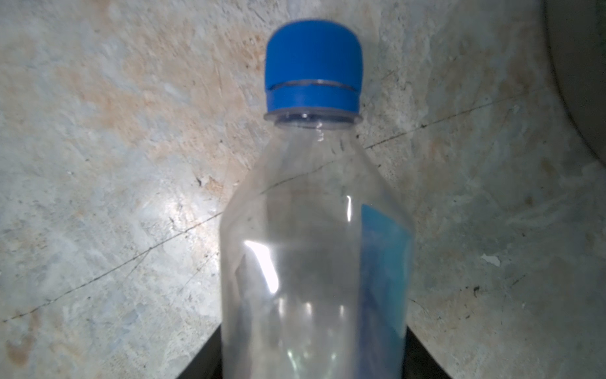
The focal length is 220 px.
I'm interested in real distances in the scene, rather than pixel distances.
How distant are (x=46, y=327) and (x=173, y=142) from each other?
0.342ft

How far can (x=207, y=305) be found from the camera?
0.366 feet

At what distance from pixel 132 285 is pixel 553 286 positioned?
21.4 centimetres

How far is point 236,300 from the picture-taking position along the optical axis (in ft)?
0.219

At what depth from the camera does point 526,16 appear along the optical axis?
94mm

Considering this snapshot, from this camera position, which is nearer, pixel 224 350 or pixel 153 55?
pixel 224 350

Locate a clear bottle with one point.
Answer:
(314, 229)

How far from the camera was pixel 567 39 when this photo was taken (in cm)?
8.8

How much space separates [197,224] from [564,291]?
19.2 centimetres

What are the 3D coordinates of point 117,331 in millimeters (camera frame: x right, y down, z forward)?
(-90, 64, 113)

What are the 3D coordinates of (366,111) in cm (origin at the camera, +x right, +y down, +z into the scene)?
(2.9, -3.3, 9.9)

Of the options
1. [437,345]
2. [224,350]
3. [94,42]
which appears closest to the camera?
[224,350]

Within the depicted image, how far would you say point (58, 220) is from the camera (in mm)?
104

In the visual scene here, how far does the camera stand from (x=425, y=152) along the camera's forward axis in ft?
0.334

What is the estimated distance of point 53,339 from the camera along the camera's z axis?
113 mm

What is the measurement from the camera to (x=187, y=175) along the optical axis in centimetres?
10.2

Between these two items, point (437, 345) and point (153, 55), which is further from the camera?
point (437, 345)

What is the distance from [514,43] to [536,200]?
7.1 cm
